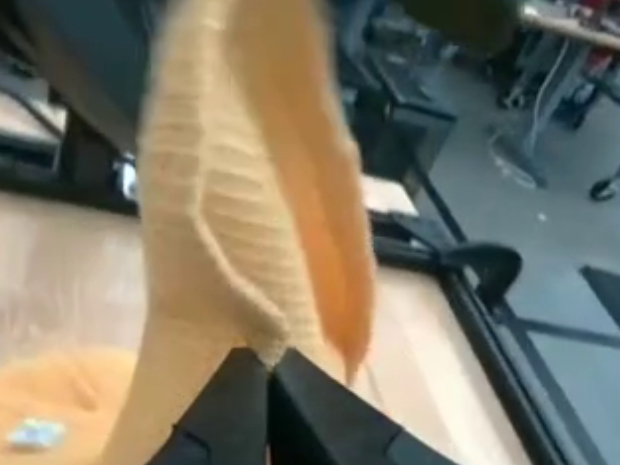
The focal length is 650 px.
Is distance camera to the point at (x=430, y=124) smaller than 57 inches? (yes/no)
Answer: no
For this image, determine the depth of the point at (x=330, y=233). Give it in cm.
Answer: 13.9
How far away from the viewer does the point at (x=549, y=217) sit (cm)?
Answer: 316.5
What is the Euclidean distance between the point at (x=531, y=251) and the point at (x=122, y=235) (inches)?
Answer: 99.2
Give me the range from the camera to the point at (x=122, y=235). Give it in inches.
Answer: 21.4
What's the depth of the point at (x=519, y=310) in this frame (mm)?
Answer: 2397
